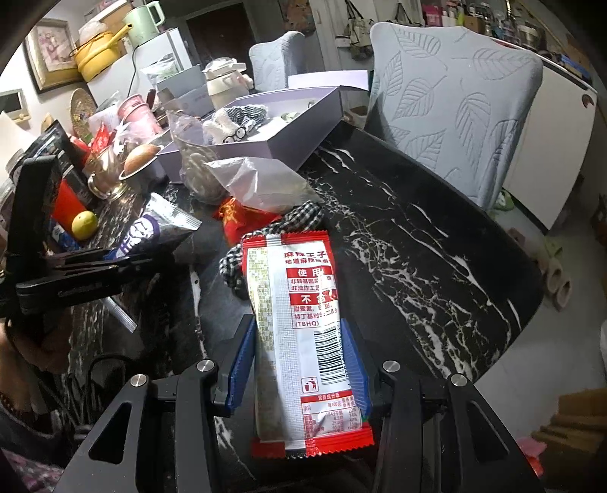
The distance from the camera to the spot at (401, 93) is 40.9 cm.
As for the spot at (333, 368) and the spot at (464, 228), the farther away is the spot at (464, 228).
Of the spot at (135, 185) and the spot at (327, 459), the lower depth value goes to the spot at (327, 459).
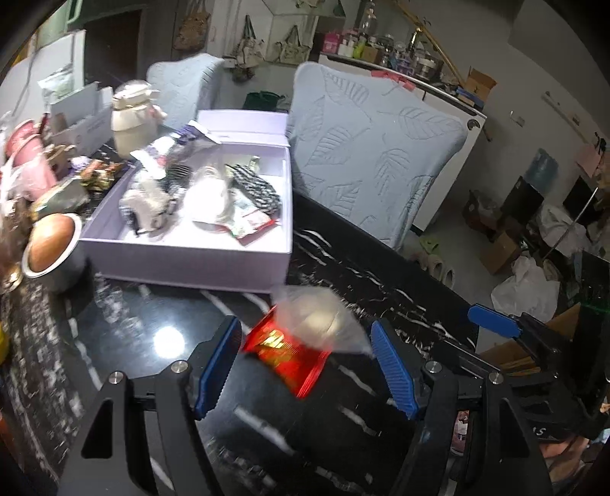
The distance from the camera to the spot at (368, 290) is 25.5 cm.
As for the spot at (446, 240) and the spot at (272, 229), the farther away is the spot at (446, 240).
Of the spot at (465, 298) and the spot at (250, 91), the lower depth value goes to the spot at (465, 298).
